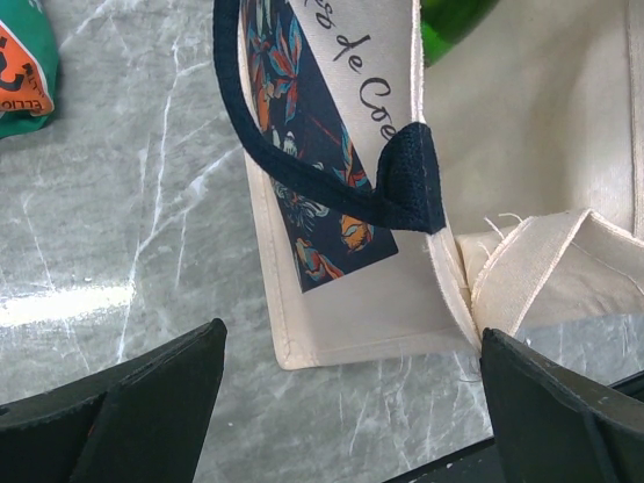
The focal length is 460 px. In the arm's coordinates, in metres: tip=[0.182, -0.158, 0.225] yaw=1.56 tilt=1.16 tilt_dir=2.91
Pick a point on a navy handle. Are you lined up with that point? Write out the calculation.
Navy handle: pixel (403, 202)
Going straight down, the gripper lands at: (233, 362)
Offset right in the picture ≈ 0.012 m
Offset up in the picture ≈ 0.044 m
Picture right, in the arm's axes = (cos(yaw), sin(yaw)) = (cos(1.56), sin(1.56)) = (0.011, 1.000)
Picture up, in the arm's axes = (-sin(yaw), cos(yaw)) = (-1.000, 0.011)
Move = offset right × picture right + offset up × picture up = 0.012 × (0.011, 1.000) + 0.044 × (-1.000, 0.011) = (-0.044, 0.012) m
Goal = tip + move = (0.182, -0.158) + (-0.044, 0.012) = (0.138, -0.146) m
Length of the move = √((-0.044)² + 0.012²) = 0.046 m
Lined up (within 0.02 m)? 0.046 ≥ 0.02, so no
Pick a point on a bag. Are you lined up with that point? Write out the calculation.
Bag: pixel (563, 107)
Going straight down, the gripper lands at: (233, 362)
Offset right in the picture ≈ 0.140 m
Offset up in the picture ≈ 0.143 m
Picture right, in the arm's axes = (cos(yaw), sin(yaw)) = (cos(1.56), sin(1.56)) = (0.011, 1.000)
Picture up, in the arm's axes = (-sin(yaw), cos(yaw)) = (-1.000, 0.011)
Move = offset right × picture right + offset up × picture up = 0.140 × (0.011, 1.000) + 0.143 × (-1.000, 0.011) = (-0.141, 0.142) m
Goal = tip + move = (0.182, -0.158) + (-0.141, 0.142) = (0.041, -0.016) m
Length of the move = √((-0.141)² + 0.142²) = 0.200 m
Lined up (within 0.02 m)? 0.200 ≥ 0.02, so no
